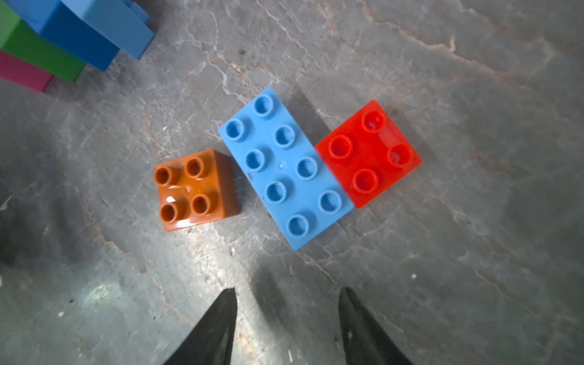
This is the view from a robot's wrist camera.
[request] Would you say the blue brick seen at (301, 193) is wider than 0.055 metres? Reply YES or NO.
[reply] NO
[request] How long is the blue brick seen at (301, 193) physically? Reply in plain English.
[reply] around 0.063 metres
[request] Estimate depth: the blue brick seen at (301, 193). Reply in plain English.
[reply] Approximately 0.089 metres.
